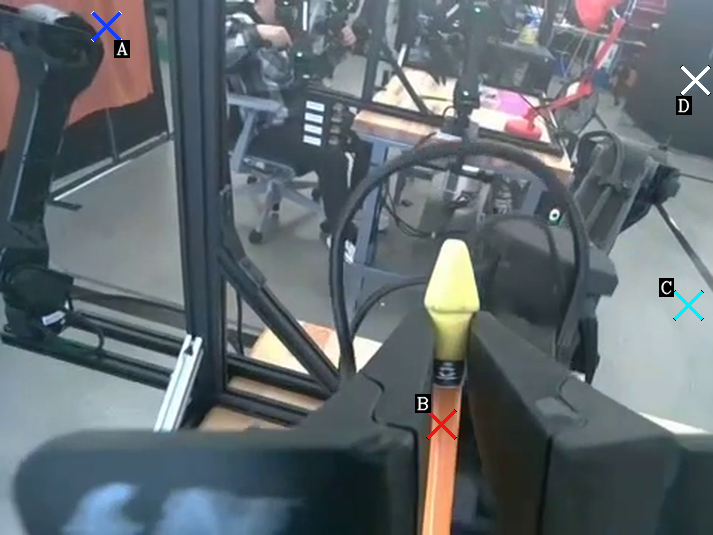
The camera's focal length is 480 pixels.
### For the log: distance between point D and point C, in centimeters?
It's about 298 centimetres.

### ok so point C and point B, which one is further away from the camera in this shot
Point C is more distant.

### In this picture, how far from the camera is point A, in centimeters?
The camera is 251 centimetres from point A.

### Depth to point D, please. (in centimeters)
Point D sits about 430 centimetres away.

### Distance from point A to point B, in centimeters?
Close to 299 centimetres.

